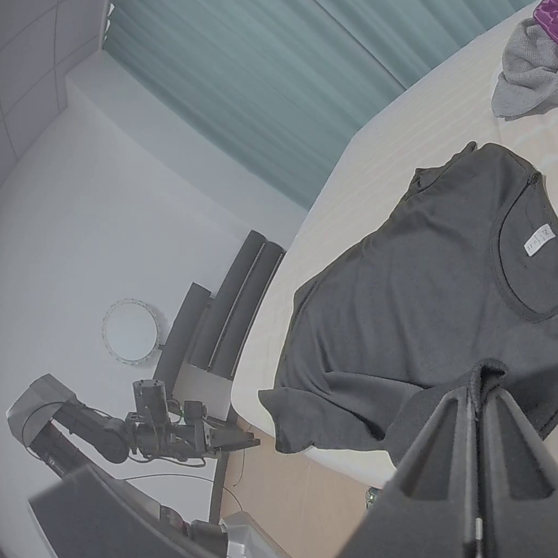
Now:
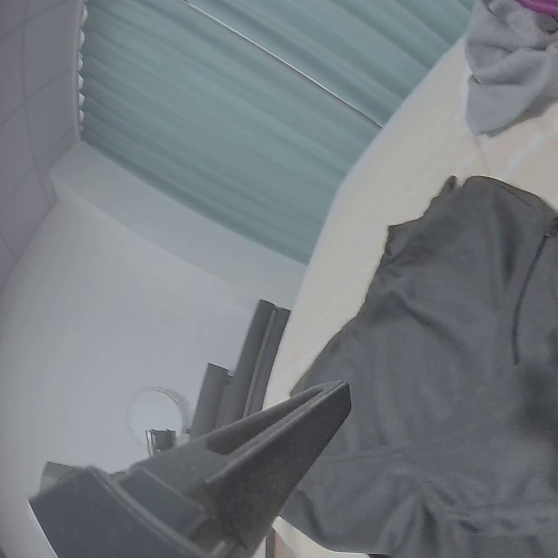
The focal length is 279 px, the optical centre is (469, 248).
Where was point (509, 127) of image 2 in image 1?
[521, 117]
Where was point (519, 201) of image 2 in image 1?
[517, 163]
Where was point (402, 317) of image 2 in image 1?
[420, 229]
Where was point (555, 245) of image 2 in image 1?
[532, 188]
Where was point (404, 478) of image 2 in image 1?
[412, 321]
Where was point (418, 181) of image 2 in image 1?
[443, 141]
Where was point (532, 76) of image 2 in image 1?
[543, 87]
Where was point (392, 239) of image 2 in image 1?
[419, 178]
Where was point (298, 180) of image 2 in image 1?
[312, 122]
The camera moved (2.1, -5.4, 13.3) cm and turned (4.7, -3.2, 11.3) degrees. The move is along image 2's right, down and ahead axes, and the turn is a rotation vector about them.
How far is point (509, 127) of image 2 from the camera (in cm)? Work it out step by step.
Match in image 1: (521, 117)
Lens distortion: too large to triangulate
Depth by eye ≈ 29.8 cm
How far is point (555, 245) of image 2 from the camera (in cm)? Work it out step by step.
Match in image 1: (532, 188)
Lens distortion: small
Without the rotation = (532, 188) rotated by (-4.7, 3.2, -11.3) degrees = (537, 198)
Shift in y = 198 − 245 = -47 px
Pixels from centre = 198 − 248 = -50 px
Depth = (focal length × move down − pixels from centre × move ahead) / shift = (279 × (-5.4) − (-50) × 13.3) / (-47) = (-1506.6 − (-665)) / (-47) = -841.6 / (-47) = 17.9 cm
